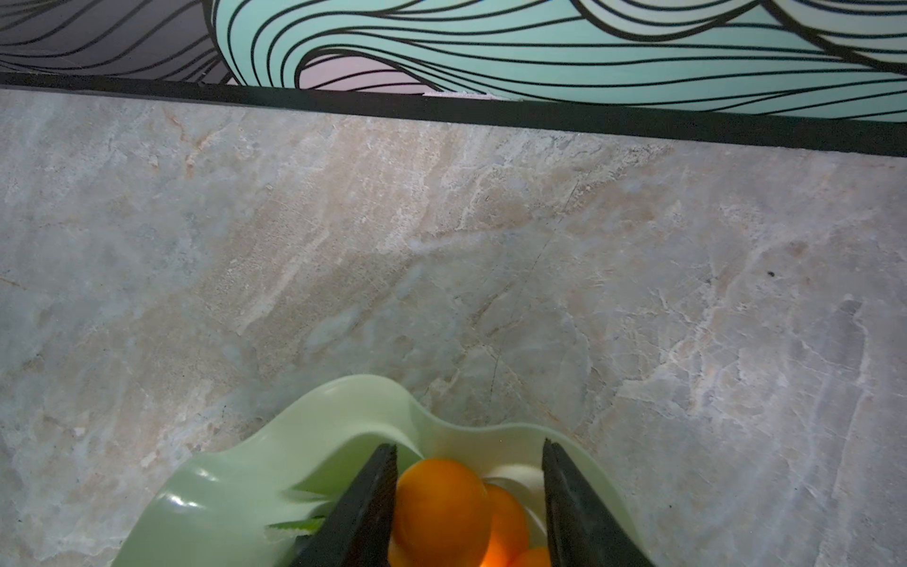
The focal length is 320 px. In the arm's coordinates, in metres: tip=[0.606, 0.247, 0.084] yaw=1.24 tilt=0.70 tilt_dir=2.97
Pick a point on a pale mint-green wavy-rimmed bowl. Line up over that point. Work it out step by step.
Pale mint-green wavy-rimmed bowl: pixel (275, 479)
Where the gripper would land: (481, 416)
Gap right in the image ≈ -0.075 m
Gap up in the image ≈ -0.014 m
Image right, in the arm's axes = (cos(yaw), sin(yaw)) = (cos(1.24), sin(1.24)) = (0.325, 0.946)
Image up, in the arm's axes = (-sin(yaw), cos(yaw)) = (-0.946, 0.325)
Move = gap right * image right + gap up * image up = -0.075 * (0.325, 0.946) + (-0.014) * (-0.946, 0.325) = (-0.011, -0.075) m
New position = tip + move = (0.606, 0.247) + (-0.011, -0.075) = (0.595, 0.172) m
Length of the move = sqrt((-0.011)^2 + (-0.075)^2) = 0.076 m
Lined up before moving (within 0.02 m)? 0.076 >= 0.02, so no
